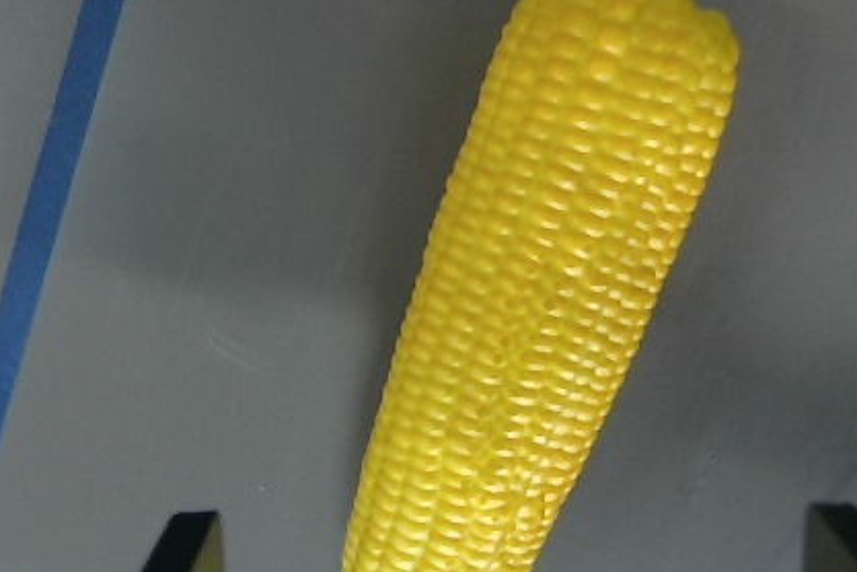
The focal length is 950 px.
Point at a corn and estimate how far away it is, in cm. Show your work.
Pixel: (578, 175)
Endpoints: (414, 295), (625, 370)
Size in pixels = sqrt((625 - 414)^2 + (370 - 295)^2) = 224 px
Real size ≈ 4.7 cm
Depth = focal length * real size / size in pixels = 950 * 4.7 / 224 = 19.9 cm
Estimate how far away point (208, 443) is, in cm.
23.8
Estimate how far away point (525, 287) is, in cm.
19.0
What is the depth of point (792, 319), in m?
0.229
